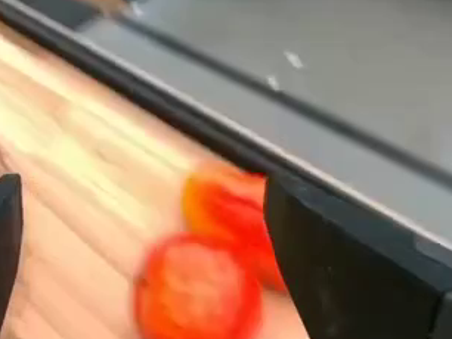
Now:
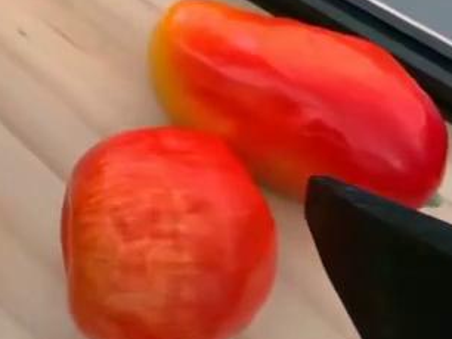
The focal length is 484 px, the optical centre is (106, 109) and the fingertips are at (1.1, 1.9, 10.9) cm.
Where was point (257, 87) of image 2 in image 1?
[247, 217]
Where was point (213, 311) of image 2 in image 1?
[232, 327]
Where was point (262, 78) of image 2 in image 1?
[249, 212]
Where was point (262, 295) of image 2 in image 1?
[257, 326]
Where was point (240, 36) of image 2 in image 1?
[236, 188]
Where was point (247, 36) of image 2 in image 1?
[241, 189]
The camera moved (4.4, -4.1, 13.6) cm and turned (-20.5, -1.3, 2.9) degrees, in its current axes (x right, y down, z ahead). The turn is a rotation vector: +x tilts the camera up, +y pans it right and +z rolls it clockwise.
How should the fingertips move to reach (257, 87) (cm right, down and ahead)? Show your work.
Same point in image 1: (247, 217)
Lens distortion: small
With the camera's turn undone = (247, 217) rotated by (20.5, 1.3, -2.9) degrees = (258, 34)
Parallax in y = 34 - 87 = -53 px
Pixels from centre = 34 - 109 = -75 px
Depth = (focal length * move down - pixels from centre * move ahead) / parallax = (484 * (-4.1) - (-75) * 13.6) / (-53) = (-1984.4 - (-1020)) / (-53) = -964.4 / (-53) = 18.2 cm
Right of the camera = (x - centre x) * depth / focal length = (257 - 106) * 18.2 / 484 = 5.7 cm
Down from the camera = (y - centre y) * depth / focal length = (87 - 109) * 18.2 / 484 = -0.8 cm
From the fingertips = (right, down, depth) - fingertips = (5.7, -0.8, 18.2) - (1.1, 1.9, 10.9) = (4.6, -2.7, 7.3) cm
Would the fingertips close on that exact spot? no
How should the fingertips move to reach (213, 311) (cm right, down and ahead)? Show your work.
Same point in image 1: (232, 327)
Lens distortion: small
With the camera's turn undone = (232, 327) rotated by (20.5, 1.3, -2.9) degrees = (239, 135)
Parallax in y = 135 - 311 = -176 px
Pixels from centre = 135 - 109 = 26 px
Depth = (focal length * move down - pixels from centre * move ahead) / parallax = (484 * (-4.1) - 26 * 13.6) / (-176) = (-1984.4 - 353.6) / (-176) = -2338 / (-176) = 13.3 cm
Right of the camera = (x - centre x) * depth / focal length = (213 - 106) * 13.3 / 484 = 2.9 cm
Down from the camera = (y - centre y) * depth / focal length = (311 - 109) * 13.3 / 484 = 5.6 cm
From the fingertips = (right, down, depth) - fingertips = (2.9, 5.6, 13.3) - (1.1, 1.9, 10.9) = (1.8, 3.7, 2.4) cm
Would the fingertips close on that exact spot? no
